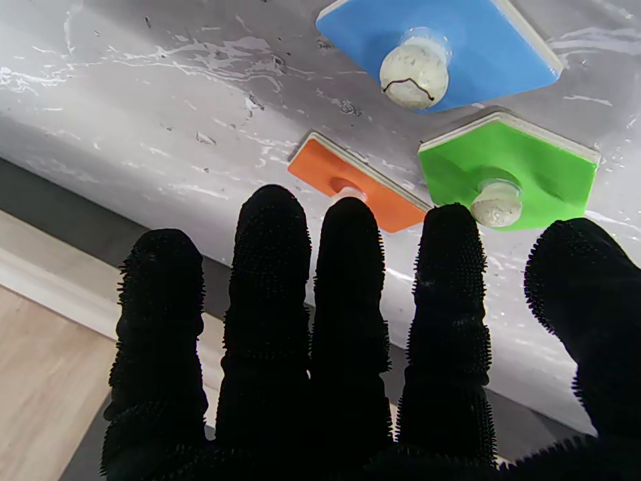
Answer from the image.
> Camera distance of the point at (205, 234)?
32.8 cm
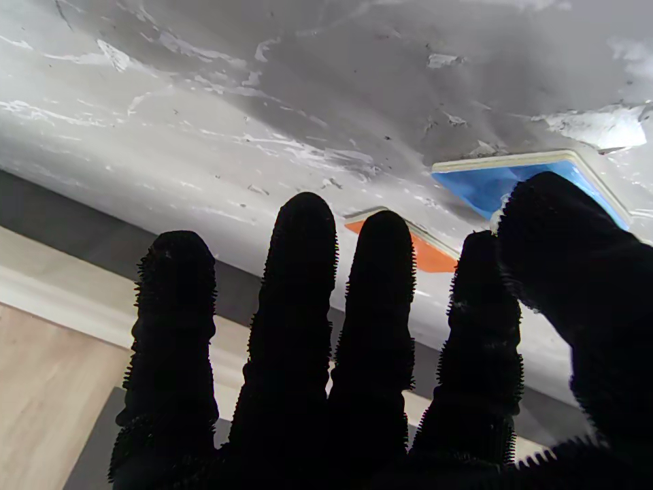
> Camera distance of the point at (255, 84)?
9.9 cm
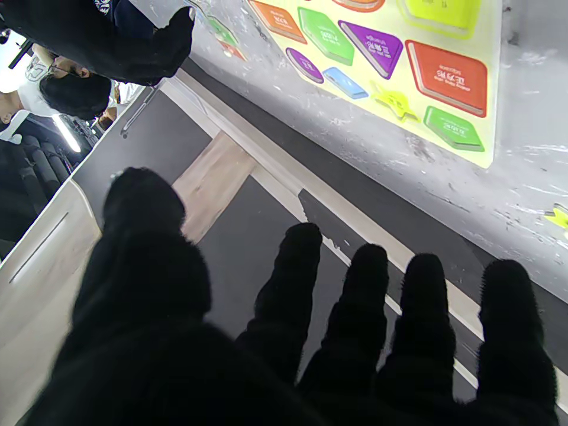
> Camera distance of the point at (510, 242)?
32.1 cm
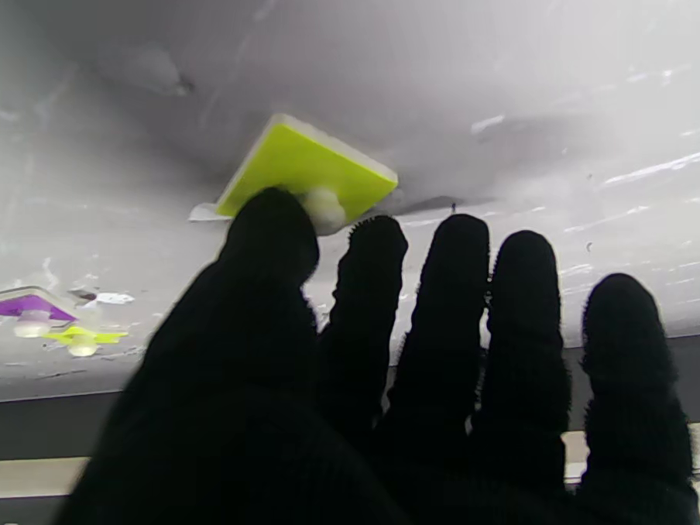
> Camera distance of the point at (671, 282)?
24.7 cm
